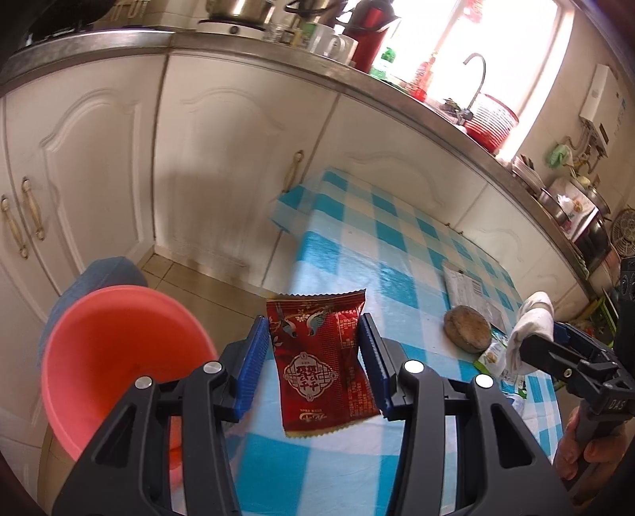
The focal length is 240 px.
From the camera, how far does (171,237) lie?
70.0cm

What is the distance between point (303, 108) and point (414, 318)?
0.425 metres

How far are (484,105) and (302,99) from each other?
83.0 cm

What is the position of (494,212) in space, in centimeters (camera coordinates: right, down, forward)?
(46.9, -12.0, 49.5)

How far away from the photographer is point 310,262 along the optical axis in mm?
249

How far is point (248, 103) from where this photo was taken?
1.374 feet

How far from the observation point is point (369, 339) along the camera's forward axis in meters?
0.096

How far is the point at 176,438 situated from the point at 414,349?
1.184ft

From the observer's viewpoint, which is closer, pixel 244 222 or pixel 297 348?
pixel 297 348

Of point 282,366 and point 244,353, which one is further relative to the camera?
point 282,366

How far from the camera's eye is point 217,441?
0.048m

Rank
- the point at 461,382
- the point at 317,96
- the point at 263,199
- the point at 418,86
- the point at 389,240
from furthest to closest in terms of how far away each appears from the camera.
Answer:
the point at 418,86, the point at 263,199, the point at 317,96, the point at 389,240, the point at 461,382

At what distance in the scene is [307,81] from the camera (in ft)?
1.247

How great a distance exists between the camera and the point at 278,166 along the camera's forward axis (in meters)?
0.511

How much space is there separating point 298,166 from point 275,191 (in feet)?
0.279

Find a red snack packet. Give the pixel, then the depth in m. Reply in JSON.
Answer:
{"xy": [324, 359], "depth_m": 0.110}

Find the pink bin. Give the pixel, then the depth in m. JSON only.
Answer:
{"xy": [115, 357], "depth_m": 0.249}

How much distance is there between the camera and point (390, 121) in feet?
1.355

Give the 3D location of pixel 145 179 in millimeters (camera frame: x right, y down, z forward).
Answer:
(-464, -221, 530)
